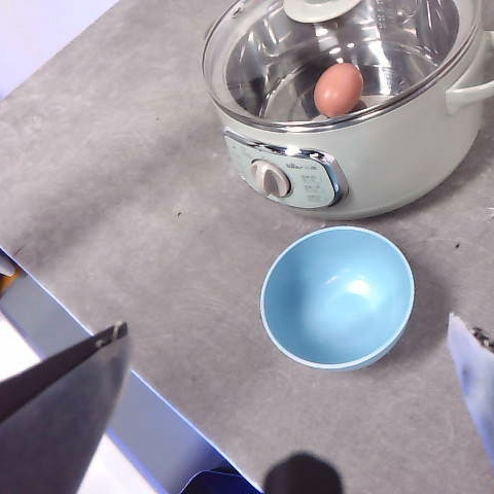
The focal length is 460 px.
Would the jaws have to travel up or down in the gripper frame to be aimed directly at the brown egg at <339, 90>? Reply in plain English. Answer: To aim directly at the brown egg at <339, 90>, the end effector must shift, in its own frame, up.
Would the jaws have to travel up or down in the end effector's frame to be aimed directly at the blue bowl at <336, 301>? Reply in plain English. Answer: In the tool frame, pointing straight at the blue bowl at <336, 301> requires the gripper to move down.
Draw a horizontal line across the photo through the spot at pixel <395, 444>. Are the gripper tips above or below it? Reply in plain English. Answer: The gripper tips appear above the spot at pixel <395, 444> in the photo.
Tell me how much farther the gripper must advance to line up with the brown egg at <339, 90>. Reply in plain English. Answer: The along-axis distance from the fingertips to the brown egg at <339, 90> works out to 13.6 inches.
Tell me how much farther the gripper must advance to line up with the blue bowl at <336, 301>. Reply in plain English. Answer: The along-axis distance from the fingertips to the blue bowl at <336, 301> works out to 9.5 inches.
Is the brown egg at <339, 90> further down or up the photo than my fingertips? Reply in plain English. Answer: The brown egg at <339, 90> is further up in the photo.
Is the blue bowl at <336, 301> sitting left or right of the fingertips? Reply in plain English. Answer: For alignment with the blue bowl at <336, 301>, the direction of travel is right.
